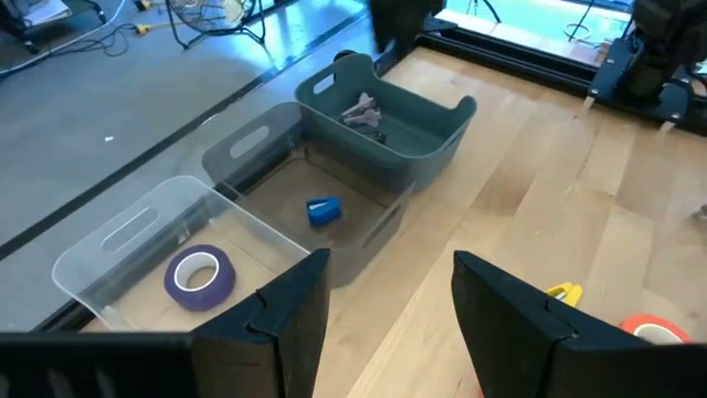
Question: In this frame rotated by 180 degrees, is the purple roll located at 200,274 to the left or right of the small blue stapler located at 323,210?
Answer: right

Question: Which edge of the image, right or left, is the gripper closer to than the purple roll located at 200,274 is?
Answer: right

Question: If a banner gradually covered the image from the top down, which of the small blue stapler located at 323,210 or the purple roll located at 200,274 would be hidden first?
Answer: the small blue stapler

